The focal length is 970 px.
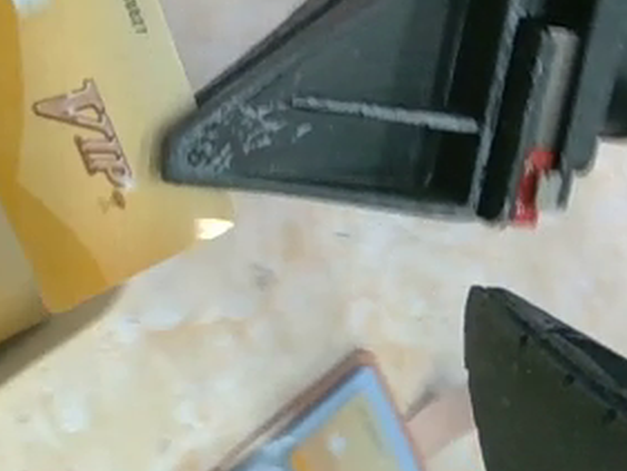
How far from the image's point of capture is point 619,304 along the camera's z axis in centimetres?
62.7

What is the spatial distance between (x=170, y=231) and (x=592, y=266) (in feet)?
1.41

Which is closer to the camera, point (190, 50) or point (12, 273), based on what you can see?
point (12, 273)

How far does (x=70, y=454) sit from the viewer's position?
1.062ft

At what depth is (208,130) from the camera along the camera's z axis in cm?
22.8

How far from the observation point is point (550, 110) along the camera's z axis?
0.24 metres

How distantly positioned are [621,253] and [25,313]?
0.44 meters

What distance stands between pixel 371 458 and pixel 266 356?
6.3cm

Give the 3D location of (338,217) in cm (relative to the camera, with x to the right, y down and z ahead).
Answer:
(1.0, -0.9, 45.1)

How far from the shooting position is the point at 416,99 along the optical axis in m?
0.25

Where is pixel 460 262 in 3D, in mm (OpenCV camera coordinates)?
(74, 13, 514)

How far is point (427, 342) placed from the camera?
47.9 cm

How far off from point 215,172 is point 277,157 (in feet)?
0.06

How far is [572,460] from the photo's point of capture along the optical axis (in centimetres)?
11.3

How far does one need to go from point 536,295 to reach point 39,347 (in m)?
0.32

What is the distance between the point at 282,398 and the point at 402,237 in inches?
4.68

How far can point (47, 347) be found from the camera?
32.1 cm

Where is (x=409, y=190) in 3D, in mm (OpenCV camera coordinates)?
(24, -12, 254)

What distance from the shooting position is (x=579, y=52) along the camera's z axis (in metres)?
0.24
